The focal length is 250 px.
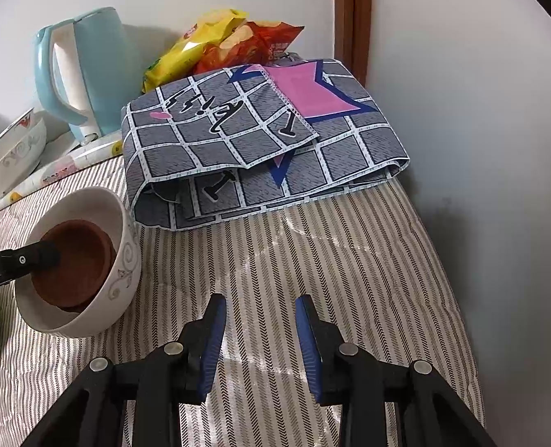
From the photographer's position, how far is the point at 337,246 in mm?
195

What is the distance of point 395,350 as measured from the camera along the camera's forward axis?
0.144 meters

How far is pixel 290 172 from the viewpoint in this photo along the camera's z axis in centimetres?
22.2

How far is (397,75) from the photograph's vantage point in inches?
12.66

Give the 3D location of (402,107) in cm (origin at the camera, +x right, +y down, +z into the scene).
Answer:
(20.9, -19.2, 34.4)

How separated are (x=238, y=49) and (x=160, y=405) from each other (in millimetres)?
294

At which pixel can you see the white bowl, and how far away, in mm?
(121, 282), 131 mm

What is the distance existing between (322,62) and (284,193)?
0.618 feet

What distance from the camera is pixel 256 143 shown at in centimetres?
21.6

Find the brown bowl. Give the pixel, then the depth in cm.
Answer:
(80,261), 14.9 cm

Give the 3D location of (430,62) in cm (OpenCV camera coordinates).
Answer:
(21.1, -21.9, 24.0)

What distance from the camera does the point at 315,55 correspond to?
42.1 cm

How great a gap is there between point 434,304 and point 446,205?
8.07 inches

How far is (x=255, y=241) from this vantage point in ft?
0.649

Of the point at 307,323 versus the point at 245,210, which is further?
the point at 245,210

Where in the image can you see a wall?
(481, 123)

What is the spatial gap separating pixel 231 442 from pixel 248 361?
5.9 cm

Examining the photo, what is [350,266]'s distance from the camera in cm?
18.4

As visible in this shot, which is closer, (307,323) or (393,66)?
(307,323)

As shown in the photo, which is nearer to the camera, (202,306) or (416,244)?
(202,306)
